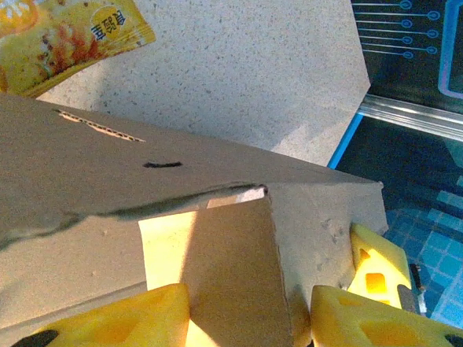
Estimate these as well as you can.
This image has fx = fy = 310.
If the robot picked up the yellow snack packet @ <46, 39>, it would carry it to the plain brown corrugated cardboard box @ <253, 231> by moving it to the right in the frame.
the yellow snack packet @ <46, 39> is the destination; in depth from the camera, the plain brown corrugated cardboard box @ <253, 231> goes farther
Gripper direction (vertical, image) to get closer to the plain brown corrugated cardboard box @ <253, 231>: up.
